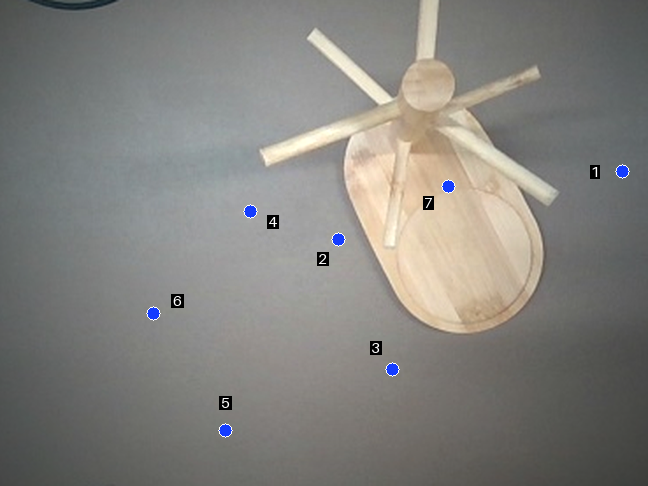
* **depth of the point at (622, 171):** 59cm
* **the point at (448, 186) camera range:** 59cm
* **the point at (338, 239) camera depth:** 61cm
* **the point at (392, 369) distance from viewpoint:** 61cm
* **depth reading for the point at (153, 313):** 62cm
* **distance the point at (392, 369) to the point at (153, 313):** 22cm
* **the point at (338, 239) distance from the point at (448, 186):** 11cm
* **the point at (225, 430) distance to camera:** 63cm
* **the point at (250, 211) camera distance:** 61cm
